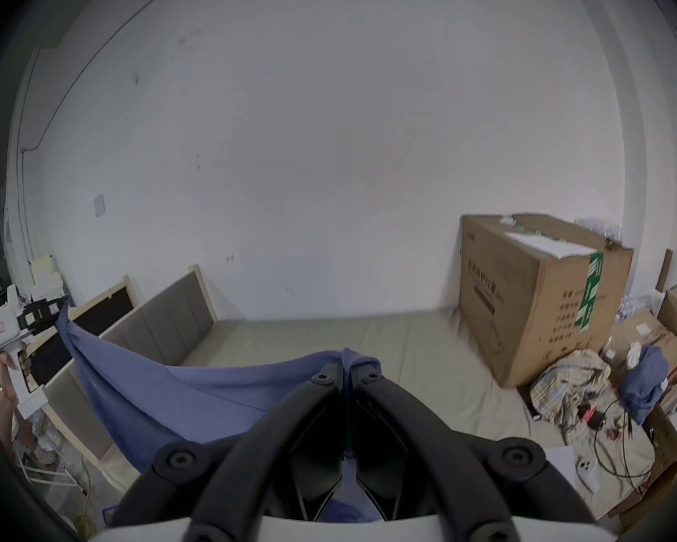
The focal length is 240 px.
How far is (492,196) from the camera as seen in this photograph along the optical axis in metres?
0.925

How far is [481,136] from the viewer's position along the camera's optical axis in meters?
0.827

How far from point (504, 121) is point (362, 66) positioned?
27.93 inches

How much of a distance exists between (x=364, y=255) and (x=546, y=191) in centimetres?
102.7

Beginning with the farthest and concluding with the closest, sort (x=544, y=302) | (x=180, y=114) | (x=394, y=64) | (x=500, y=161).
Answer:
(x=180, y=114)
(x=500, y=161)
(x=394, y=64)
(x=544, y=302)

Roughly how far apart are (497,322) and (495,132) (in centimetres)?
85.4

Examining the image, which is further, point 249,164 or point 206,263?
point 206,263

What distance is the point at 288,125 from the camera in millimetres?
940

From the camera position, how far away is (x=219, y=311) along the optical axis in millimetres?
1387

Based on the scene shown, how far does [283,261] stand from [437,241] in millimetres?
786

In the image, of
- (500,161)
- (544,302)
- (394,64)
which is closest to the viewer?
(544,302)

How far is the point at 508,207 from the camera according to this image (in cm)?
92.4

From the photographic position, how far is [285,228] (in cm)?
113.6

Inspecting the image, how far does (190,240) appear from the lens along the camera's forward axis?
1231 millimetres

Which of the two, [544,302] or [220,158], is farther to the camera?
[220,158]

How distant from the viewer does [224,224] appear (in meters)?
1.168

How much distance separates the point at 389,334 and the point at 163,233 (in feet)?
4.826

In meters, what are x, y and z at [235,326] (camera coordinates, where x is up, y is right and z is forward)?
(-0.332, -0.609, 1.295)

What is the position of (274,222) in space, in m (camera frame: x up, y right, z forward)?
(0.238, -0.321, 1.132)

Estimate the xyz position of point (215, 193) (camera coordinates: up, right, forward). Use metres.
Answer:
(0.407, -0.660, 1.106)

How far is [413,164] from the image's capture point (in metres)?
0.944

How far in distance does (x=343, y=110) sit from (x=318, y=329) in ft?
3.488

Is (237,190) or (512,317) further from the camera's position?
(237,190)
